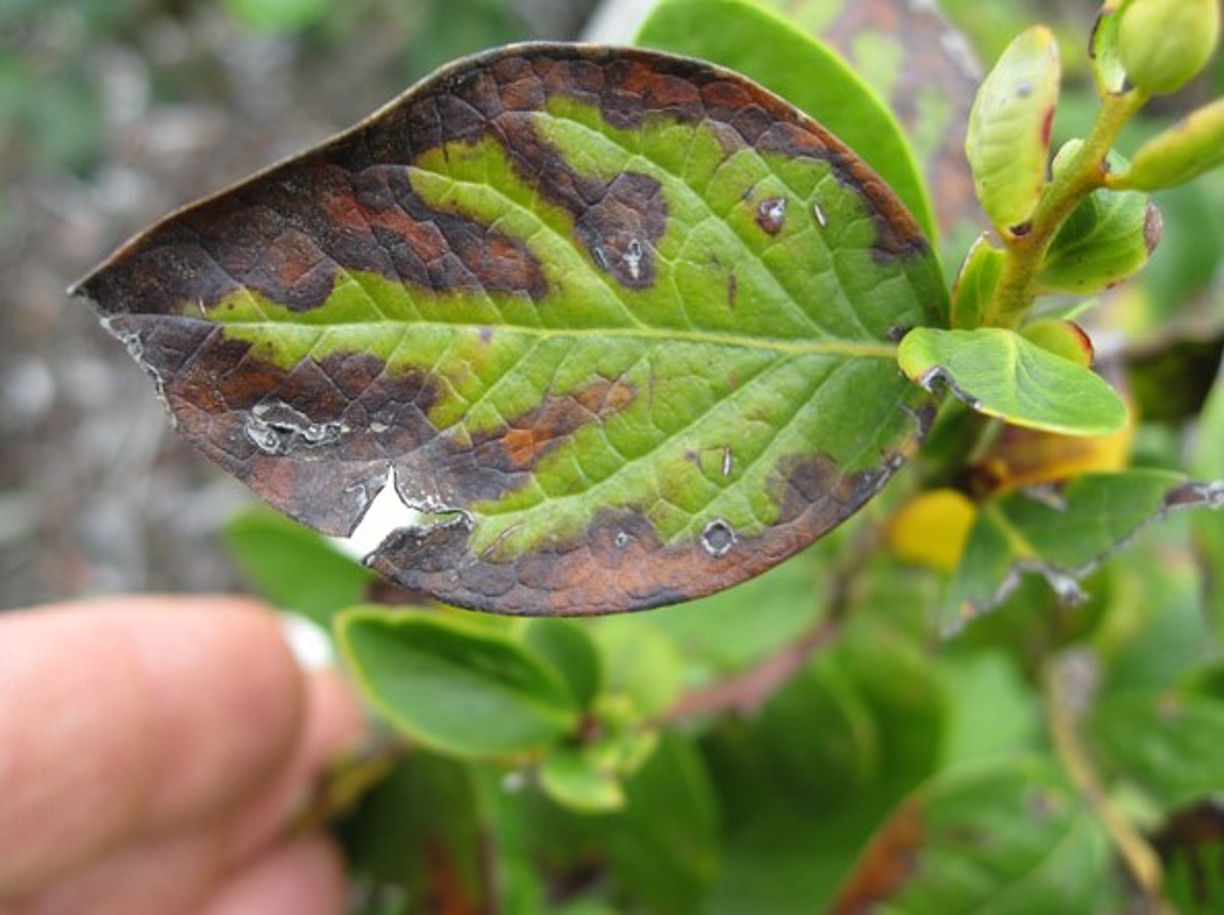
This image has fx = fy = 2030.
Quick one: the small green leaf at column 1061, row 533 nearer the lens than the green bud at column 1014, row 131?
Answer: No
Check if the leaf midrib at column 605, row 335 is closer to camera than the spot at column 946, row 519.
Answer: Yes
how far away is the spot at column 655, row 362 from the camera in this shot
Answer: Roughly 13.5 centimetres.
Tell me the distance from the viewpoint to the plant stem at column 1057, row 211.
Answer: I'd say 12.9 centimetres.
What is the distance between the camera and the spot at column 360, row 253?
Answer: About 13.0 centimetres from the camera.
